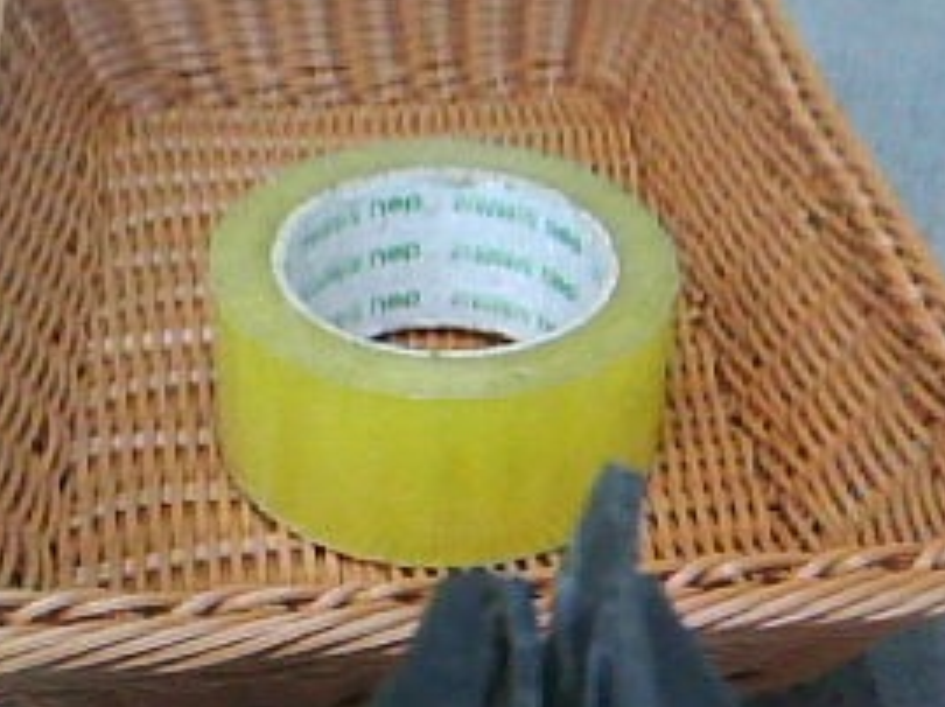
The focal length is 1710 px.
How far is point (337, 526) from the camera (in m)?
0.385
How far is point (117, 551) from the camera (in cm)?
39.3
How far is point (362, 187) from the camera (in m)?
0.428
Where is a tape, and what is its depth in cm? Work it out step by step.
Pixel: (397, 453)
Edge pixels: (218, 353), (670, 353)
Size in pixels = 670 - 218 = 452 px
Real size ~ 10.1 cm
Distance from the camera = focal length * real size / size in pixels = 1710 * 10.1 / 452 = 38.2 cm
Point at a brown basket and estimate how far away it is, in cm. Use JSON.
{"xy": [40, 540], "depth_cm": 38.9}
